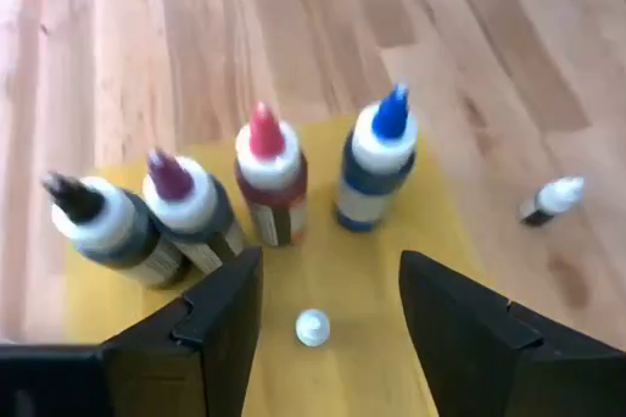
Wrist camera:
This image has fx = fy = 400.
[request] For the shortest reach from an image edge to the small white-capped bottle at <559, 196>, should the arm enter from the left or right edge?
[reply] Right.
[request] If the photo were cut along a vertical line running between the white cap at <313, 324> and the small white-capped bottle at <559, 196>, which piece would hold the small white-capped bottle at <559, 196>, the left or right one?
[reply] Right.
